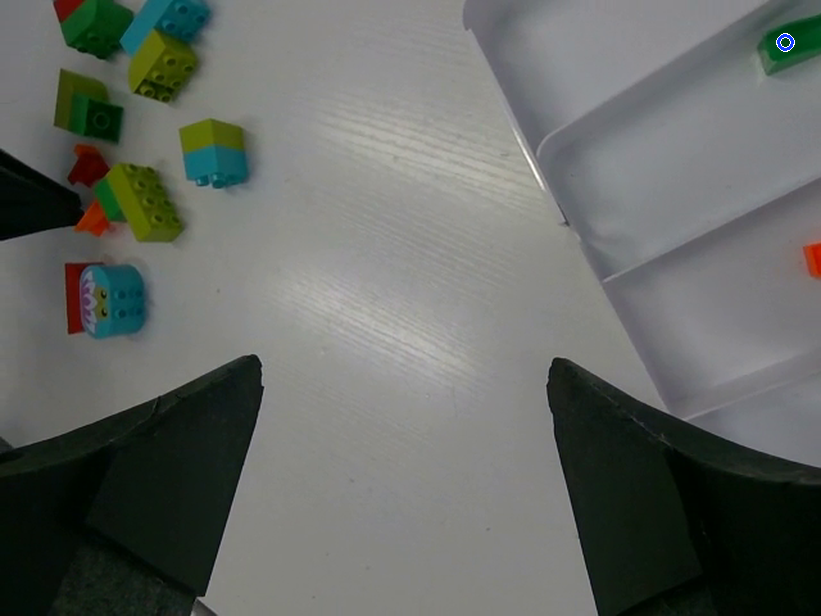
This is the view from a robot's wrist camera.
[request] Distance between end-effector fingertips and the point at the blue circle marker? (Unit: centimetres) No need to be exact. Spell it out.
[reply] twenty-four centimetres
